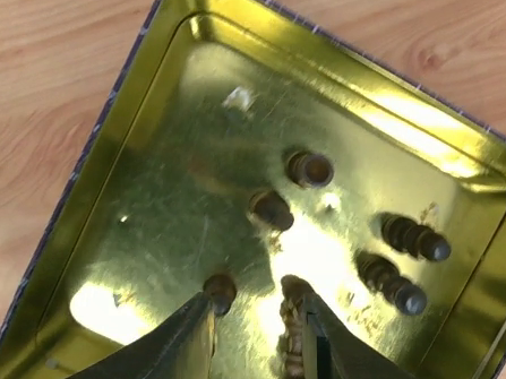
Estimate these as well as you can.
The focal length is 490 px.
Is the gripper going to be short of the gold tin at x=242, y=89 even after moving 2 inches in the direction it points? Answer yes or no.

yes

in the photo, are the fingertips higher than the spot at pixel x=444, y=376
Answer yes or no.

yes

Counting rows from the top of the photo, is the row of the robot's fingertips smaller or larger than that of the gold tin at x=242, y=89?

larger

